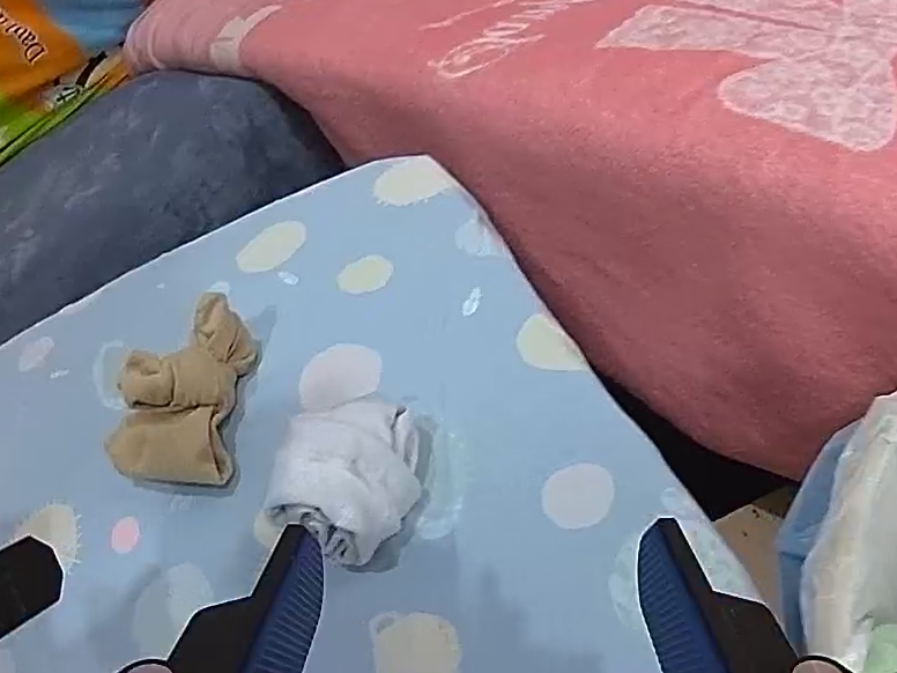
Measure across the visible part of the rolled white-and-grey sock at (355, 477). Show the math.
True span ~ 5.8 cm
Edges: (280, 447), (416, 502)
Apparent span = sqrt((416 - 280)**2 + (502 - 447)**2) = 147 px
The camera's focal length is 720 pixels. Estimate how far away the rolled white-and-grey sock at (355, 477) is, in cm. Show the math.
Distance from the camera = focal length * true span / apparent span = 720 * 5.8 / 147 = 28.4 cm
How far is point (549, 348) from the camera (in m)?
0.337
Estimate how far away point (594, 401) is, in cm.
30.9
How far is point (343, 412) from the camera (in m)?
0.287
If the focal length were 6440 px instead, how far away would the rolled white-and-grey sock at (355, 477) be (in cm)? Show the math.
Distance from the camera = focal length * true span / apparent span = 6440 * 5.8 / 147 = 254.1 cm
